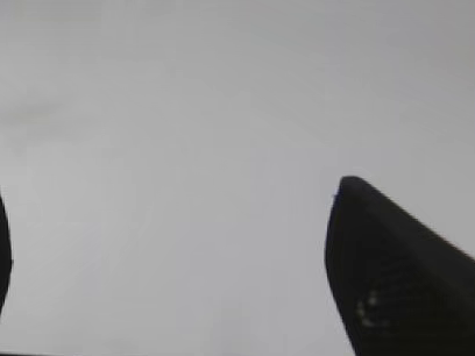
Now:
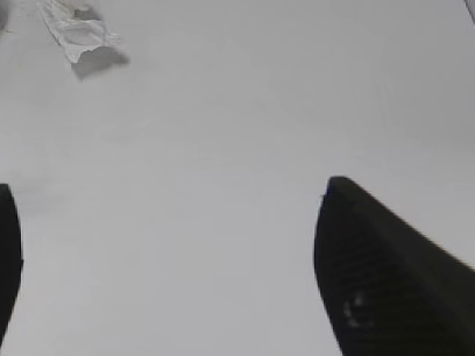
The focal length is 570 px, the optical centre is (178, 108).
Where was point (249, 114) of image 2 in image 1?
[286, 28]
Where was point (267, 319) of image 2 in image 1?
[289, 253]
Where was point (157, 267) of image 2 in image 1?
[180, 195]
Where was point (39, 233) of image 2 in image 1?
[59, 156]
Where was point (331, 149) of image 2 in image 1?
[374, 71]
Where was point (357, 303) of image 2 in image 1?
on the gripper
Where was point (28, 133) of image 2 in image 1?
[46, 45]
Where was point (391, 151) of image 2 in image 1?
[442, 75]
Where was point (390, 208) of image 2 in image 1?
[432, 140]
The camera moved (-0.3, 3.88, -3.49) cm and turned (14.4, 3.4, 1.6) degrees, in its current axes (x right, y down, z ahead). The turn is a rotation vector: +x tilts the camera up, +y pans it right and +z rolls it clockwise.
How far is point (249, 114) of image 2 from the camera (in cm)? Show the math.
Match in image 1: (286, 28)
Lens distortion: small
With the camera's turn undone = (286, 28) rotated by (-14.4, -3.4, -1.6) degrees = (251, 170)
Parallax in y = 170 - 114 = 56 px
Pixels from centre = 170 - 108 = 62 px
Depth = (focal length * move down - pixels from centre * move ahead) / parallax = (570 * 3.88 - 62 * (-3.49)) / 56 = (2211.6 - (-216.38)) / 56 = 2427.98 / 56 = 43.4 cm
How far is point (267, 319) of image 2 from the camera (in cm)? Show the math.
Match in image 1: (289, 253)
Lens distortion: small
With the camera's turn undone = (289, 253) rotated by (-14.4, -3.4, -1.6) degrees = (270, 414)
Parallax in y = 414 - 319 = 95 px
Pixels from centre = 414 - 108 = 306 px
Depth = (focal length * move down - pixels from centre * move ahead) / parallax = (570 * 3.88 - 306 * (-3.49)) / 95 = (2211.6 - (-1067.94)) / 95 = 3279.54 / 95 = 34.5 cm
